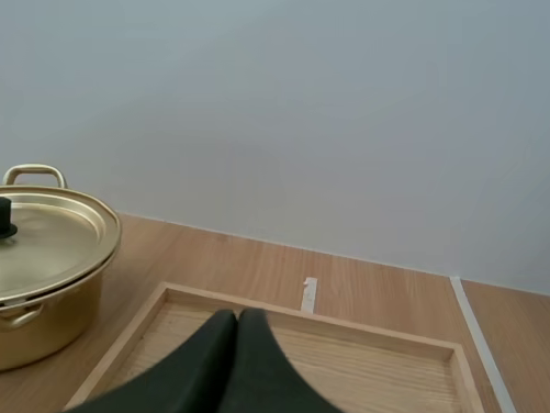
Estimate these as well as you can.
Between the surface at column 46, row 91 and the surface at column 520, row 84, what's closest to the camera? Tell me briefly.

The nearer one is the surface at column 520, row 84.

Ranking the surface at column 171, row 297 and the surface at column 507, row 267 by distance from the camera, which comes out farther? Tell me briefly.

The farther one is the surface at column 507, row 267.

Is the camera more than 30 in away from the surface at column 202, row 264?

no

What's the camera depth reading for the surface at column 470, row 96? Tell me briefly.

Approximately 16.0 in.

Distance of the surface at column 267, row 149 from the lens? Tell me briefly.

Looks like 18.3 in.

